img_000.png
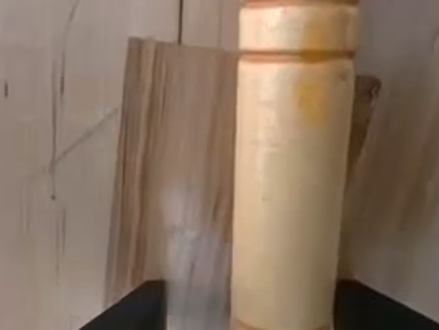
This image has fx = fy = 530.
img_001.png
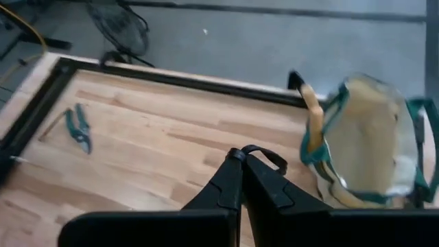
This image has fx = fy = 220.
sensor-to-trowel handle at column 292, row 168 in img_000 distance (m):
0.082
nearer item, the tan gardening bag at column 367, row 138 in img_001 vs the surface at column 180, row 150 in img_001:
tan gardening bag at column 367, row 138 in img_001
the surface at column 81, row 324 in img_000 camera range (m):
0.114
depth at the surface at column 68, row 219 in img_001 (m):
0.508
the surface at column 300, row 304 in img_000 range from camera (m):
0.087
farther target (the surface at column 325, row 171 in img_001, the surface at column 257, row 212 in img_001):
surface at column 325, row 171 in img_001
